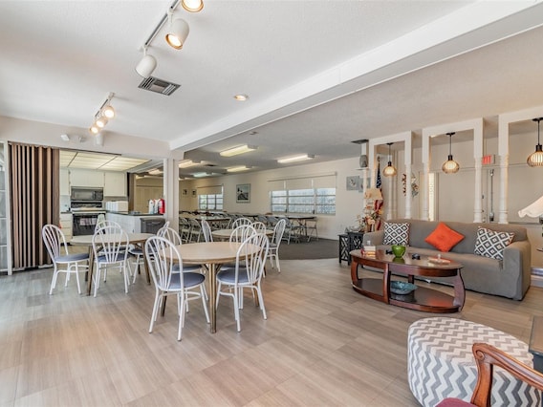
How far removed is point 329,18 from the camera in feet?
6.67

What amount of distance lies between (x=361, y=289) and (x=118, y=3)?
382 centimetres

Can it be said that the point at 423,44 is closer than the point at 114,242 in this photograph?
Yes

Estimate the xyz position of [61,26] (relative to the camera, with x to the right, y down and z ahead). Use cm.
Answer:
(-165, -140, 214)

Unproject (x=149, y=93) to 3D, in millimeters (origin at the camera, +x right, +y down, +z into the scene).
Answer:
(-1581, -1435, 3508)

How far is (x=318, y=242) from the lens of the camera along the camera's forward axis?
841cm

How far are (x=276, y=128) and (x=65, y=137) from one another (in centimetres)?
382

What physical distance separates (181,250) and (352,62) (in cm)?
259

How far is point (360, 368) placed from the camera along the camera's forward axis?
200 centimetres

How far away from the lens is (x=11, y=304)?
10.7 ft

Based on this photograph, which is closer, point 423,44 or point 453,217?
point 423,44

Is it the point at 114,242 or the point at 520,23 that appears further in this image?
the point at 114,242

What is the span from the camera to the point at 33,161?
4928 millimetres

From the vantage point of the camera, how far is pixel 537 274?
13.3 ft

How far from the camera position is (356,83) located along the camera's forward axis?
272 cm

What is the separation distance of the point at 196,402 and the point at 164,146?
5.71 m

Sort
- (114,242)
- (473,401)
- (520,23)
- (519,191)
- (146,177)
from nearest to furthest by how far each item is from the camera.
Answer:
1. (473,401)
2. (520,23)
3. (114,242)
4. (519,191)
5. (146,177)

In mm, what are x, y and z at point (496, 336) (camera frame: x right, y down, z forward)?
(1426, 844, 1684)

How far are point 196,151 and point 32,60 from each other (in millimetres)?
4496

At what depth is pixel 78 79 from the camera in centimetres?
310

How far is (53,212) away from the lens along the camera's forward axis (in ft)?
16.7

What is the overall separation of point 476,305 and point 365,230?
2488 mm

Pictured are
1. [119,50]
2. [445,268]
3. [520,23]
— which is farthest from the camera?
[445,268]
